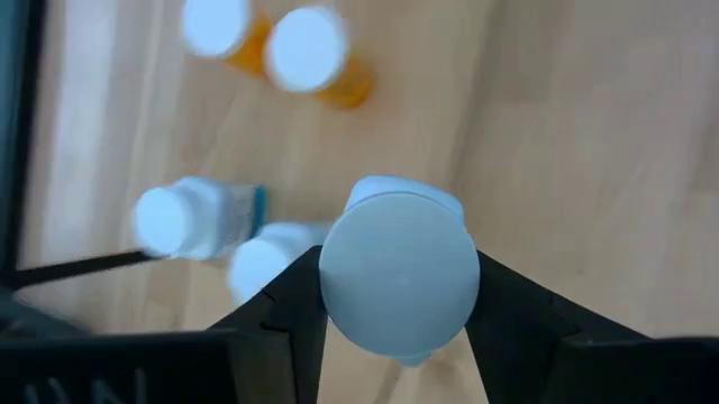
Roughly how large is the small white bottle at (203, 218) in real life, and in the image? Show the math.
True span ≈ 8.0 cm
Edges: (134, 213), (260, 223)
Apparent span = √((260 − 134)² + (223 − 213)²) = 126 px
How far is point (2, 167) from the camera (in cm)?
40.6
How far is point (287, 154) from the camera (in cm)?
27.1
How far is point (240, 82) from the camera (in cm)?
28.0
